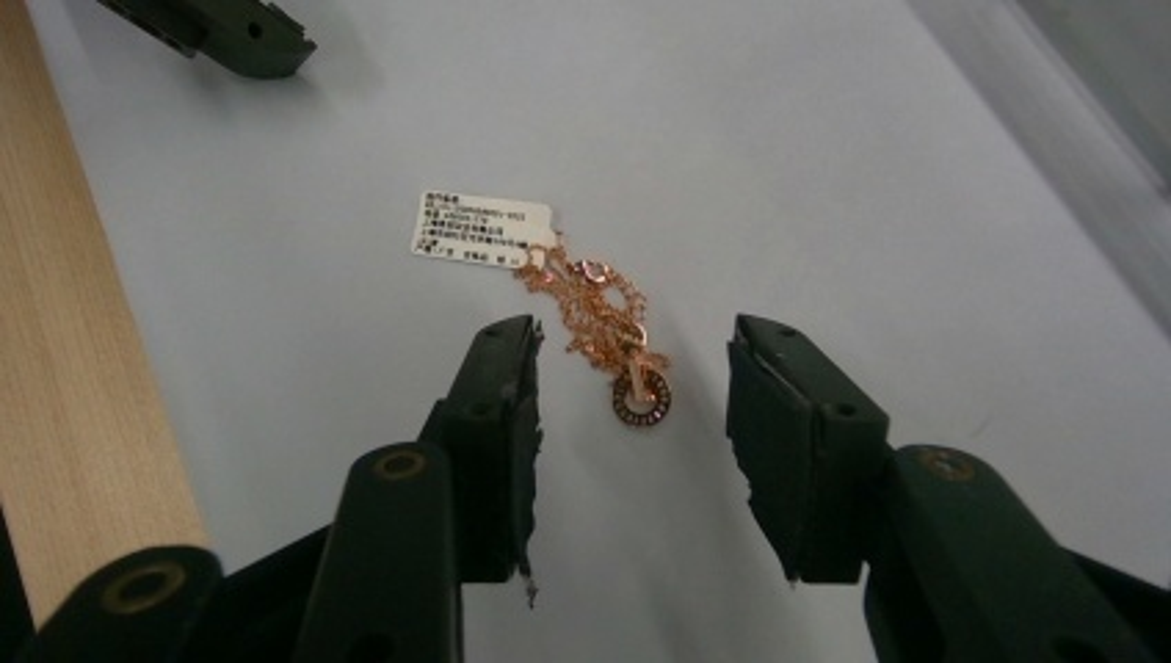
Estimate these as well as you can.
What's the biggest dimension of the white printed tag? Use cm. 3.2 cm
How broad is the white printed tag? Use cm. 1.5 cm
